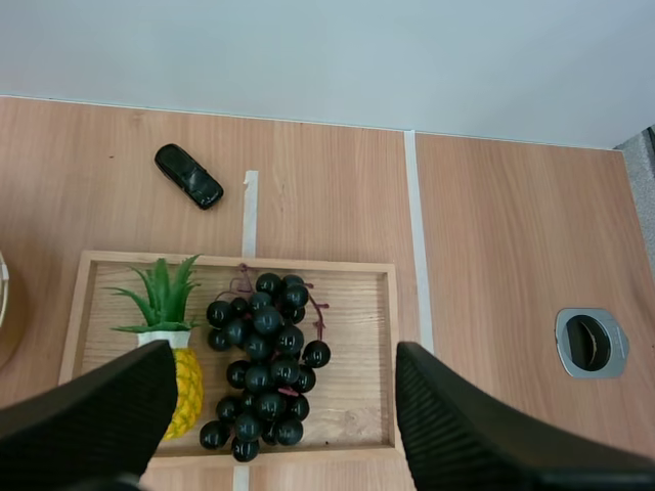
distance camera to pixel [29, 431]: 0.062 meters
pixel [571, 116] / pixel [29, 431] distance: 0.482 meters
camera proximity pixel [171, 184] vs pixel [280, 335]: pixel [280, 335]
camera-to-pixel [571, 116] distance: 0.405 meters
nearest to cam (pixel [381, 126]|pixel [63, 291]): pixel [63, 291]
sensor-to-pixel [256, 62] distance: 0.325 meters
